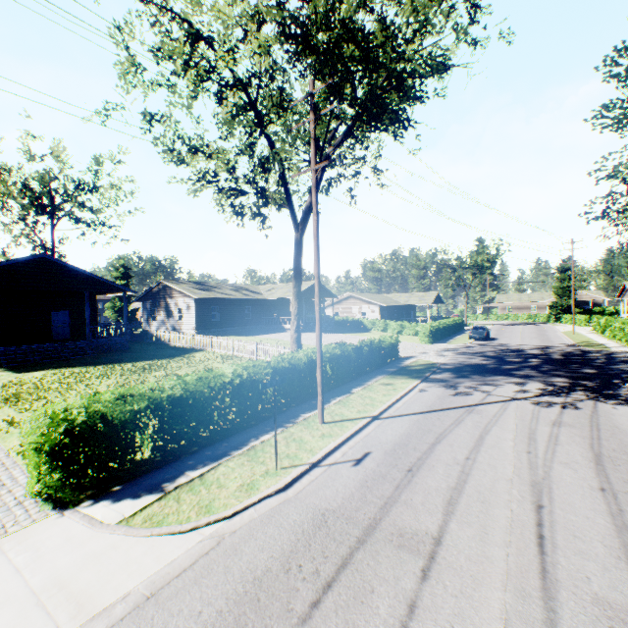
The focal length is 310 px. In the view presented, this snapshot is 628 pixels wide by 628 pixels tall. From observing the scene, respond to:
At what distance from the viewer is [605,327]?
1346 inches

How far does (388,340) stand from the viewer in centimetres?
2353

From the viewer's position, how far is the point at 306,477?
25.5 feet

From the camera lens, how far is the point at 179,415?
905 centimetres

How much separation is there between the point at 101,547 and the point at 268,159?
15024mm

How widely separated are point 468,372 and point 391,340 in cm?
576

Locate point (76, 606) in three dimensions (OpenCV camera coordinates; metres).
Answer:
(-3.35, 4.12, 4.42)

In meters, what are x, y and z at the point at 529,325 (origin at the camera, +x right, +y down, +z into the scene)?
(40.15, 2.10, 58.53)

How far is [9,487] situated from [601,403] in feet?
64.0

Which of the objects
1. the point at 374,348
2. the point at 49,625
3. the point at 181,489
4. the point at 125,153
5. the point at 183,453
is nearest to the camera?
the point at 49,625

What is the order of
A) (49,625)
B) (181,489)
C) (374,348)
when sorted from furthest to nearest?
(374,348)
(181,489)
(49,625)

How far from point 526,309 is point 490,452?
8455cm

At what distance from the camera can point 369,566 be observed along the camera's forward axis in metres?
5.01

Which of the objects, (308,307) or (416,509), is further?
(308,307)

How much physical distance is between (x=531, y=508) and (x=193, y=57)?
21.2m

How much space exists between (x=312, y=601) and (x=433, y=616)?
1626 mm

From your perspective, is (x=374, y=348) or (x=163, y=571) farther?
(x=374, y=348)

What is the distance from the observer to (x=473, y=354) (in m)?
25.9

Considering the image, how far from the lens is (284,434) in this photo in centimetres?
1021

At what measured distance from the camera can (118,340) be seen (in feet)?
77.0

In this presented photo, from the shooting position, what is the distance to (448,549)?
532cm

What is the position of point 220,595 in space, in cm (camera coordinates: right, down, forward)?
(-136, 409, 457)

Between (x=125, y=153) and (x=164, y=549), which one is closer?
(x=164, y=549)
